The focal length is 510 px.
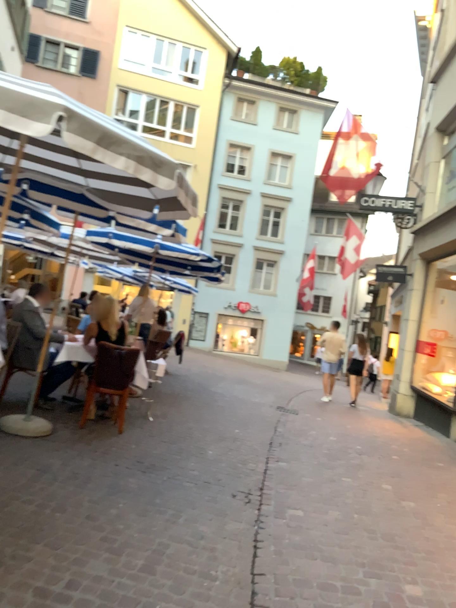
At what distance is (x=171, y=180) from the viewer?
7.73ft

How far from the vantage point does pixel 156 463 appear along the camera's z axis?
14.1 feet

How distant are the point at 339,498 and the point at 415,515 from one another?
1.91 feet

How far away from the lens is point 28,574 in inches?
92.8

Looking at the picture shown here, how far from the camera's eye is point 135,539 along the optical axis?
290 centimetres

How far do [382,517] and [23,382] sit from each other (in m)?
3.27

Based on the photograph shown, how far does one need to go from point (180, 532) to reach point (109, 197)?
2.31 metres

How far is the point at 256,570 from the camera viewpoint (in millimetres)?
2822

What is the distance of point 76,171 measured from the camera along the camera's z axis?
3.60m

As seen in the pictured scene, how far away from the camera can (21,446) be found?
410cm

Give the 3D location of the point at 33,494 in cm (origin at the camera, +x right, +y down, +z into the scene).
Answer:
(-124, 126, 325)

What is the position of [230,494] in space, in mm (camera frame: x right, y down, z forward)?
(25, 1504, 3891)

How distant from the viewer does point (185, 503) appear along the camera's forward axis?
3557mm

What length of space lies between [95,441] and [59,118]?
3319 millimetres

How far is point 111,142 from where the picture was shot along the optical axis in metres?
2.11

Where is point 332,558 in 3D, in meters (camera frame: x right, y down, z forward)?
(0.63, 1.57, 3.06)
